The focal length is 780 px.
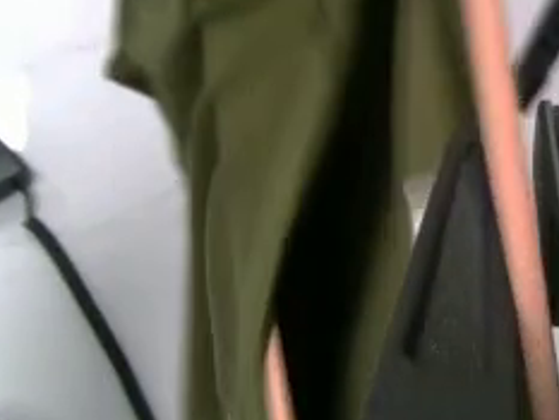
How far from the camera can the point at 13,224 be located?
124.7 centimetres

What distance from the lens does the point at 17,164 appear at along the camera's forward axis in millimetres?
1258

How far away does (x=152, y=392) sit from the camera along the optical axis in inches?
45.62

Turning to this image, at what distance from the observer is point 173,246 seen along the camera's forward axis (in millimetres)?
1280

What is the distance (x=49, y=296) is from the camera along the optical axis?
1.196 m

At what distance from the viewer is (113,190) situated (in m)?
1.311

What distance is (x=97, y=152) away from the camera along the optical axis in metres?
1.345

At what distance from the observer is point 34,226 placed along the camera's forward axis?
1.253m
